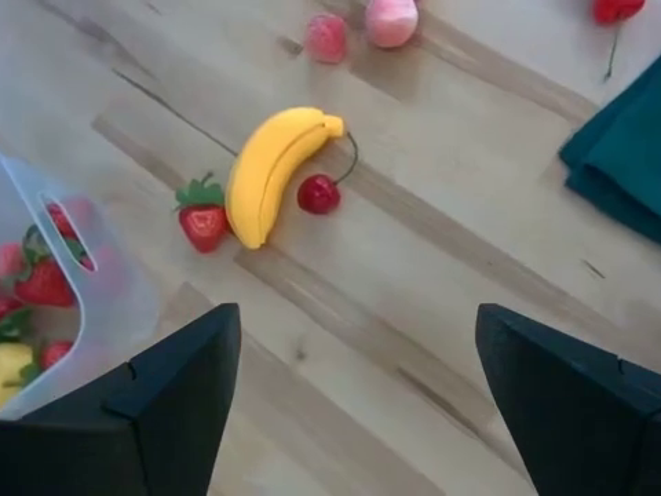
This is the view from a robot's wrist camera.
The forward offset of the loose strawberry located at (x=203, y=222) from the gripper's fingertips along the approach axis is 167 millimeters.
The forward offset of the red cherry located at (x=318, y=194) from the gripper's fingertips along the approach axis is 167 millimeters.
I need to move sideways to line up with the red cherry located at (x=318, y=194), and the move is 18 millimeters left.
The left/right gap between the gripper fingers and the loose strawberry located at (x=203, y=222) measures 89 millimeters left.
